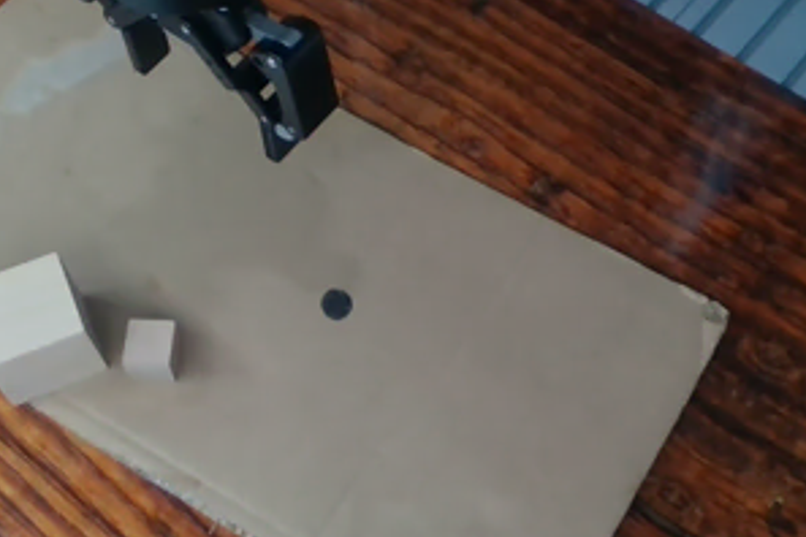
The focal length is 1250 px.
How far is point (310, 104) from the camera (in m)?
0.58
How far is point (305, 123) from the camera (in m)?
0.57
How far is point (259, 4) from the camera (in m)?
0.55
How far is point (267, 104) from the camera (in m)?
0.58
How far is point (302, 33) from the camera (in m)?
0.54
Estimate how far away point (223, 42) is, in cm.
56.3
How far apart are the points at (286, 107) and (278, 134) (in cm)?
4.6
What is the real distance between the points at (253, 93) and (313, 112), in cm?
2.9
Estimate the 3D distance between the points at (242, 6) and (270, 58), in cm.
2.8
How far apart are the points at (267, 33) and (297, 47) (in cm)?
1.5
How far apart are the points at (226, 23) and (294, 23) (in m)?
0.03
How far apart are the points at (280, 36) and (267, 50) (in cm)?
0.9
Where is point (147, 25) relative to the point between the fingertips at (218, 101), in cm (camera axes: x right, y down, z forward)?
-3.4, -3.8, -1.0
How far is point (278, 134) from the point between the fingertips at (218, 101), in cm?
5.6
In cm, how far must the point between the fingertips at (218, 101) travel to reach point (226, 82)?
7.2
